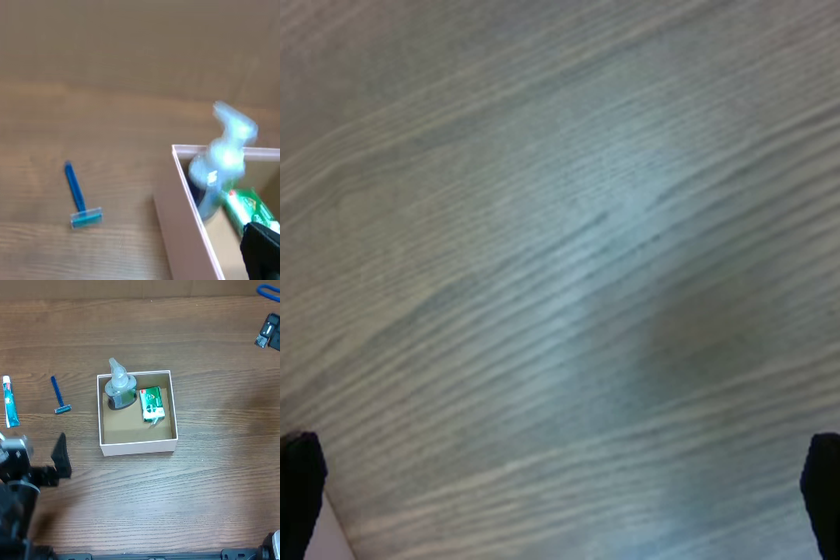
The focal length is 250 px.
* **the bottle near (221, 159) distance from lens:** 292 mm
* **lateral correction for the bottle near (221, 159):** Right
